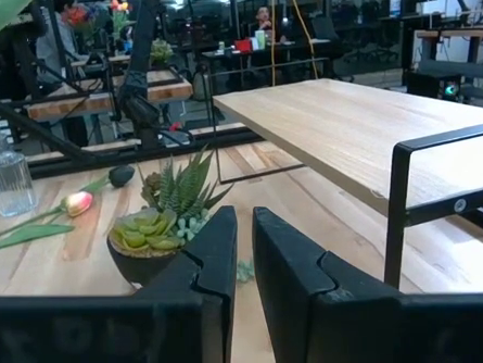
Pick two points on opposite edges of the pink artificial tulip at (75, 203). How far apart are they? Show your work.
Real span: about 4.7 cm
Edge pixels: (65, 209), (92, 195)
Span in the image = sqrt((92 - 65)^2 + (209 - 195)^2) = 30 px
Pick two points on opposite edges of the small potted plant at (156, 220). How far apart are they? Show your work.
Real span: about 12.9 cm
Edge pixels: (114, 261), (207, 171)
Span in the image = sqrt((207 - 114)^2 + (261 - 171)^2) = 129 px
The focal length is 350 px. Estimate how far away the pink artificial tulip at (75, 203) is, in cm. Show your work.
Depth = focal length * real span / span in the image = 350 * 4.7 / 30 = 54.8 cm
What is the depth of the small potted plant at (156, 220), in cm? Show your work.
Depth = focal length * real span / span in the image = 350 * 12.9 / 129 = 35.0 cm
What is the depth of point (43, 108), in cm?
159.4
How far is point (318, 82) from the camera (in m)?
0.551
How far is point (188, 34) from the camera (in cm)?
372.3
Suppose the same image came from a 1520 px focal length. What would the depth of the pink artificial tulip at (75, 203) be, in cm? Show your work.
Depth = focal length * real span / span in the image = 1520 * 4.7 / 30 = 238.1 cm
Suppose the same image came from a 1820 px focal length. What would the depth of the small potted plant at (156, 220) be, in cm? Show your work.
Depth = focal length * real span / span in the image = 1820 * 12.9 / 129 = 182.0 cm
